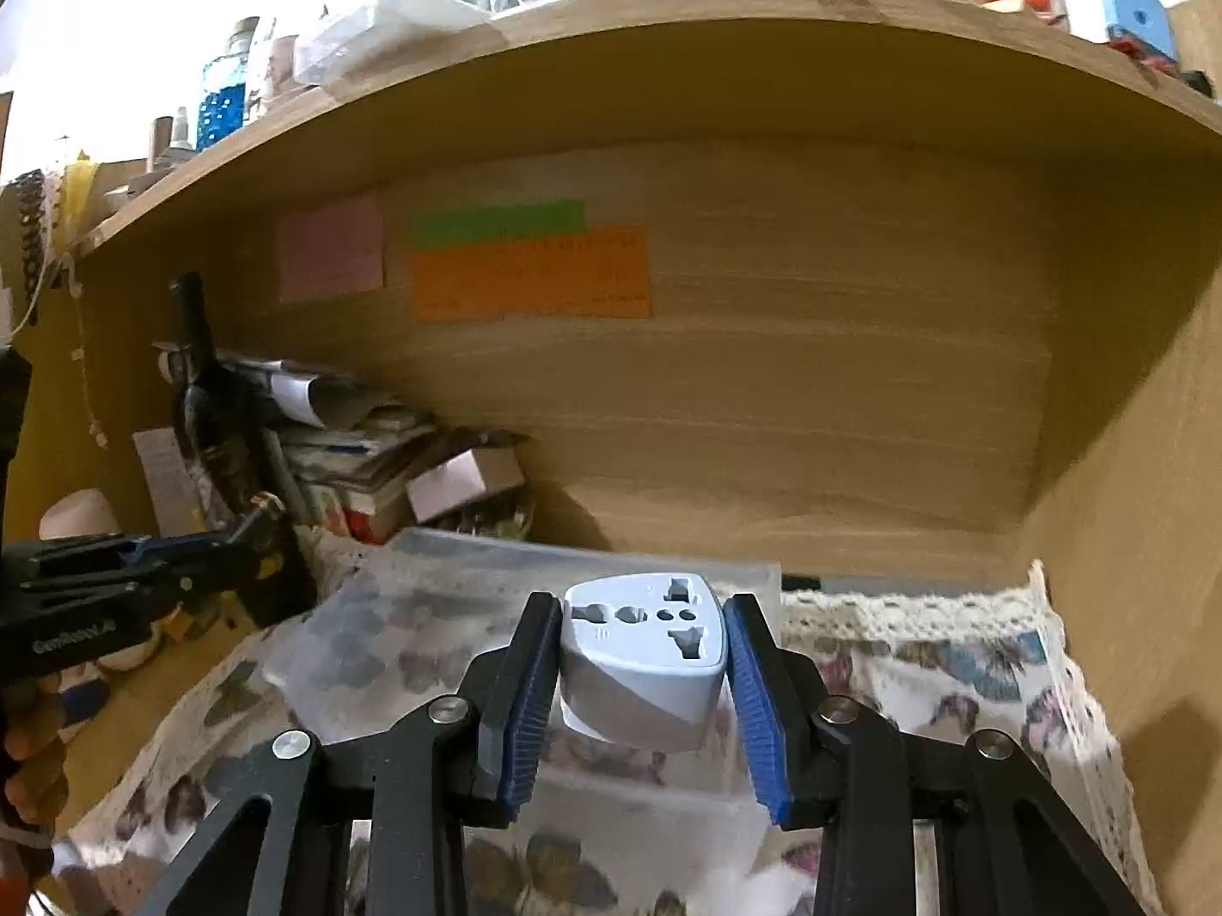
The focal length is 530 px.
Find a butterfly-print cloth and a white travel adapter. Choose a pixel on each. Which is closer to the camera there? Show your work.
Butterfly-print cloth: pixel (663, 844), depth ~ 21.4 cm
White travel adapter: pixel (644, 654), depth ~ 10.6 cm
Comparison: 10.6 < 21.4
Answer: white travel adapter
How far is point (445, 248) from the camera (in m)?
0.39
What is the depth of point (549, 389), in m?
0.42
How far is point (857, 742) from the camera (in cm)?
6.6
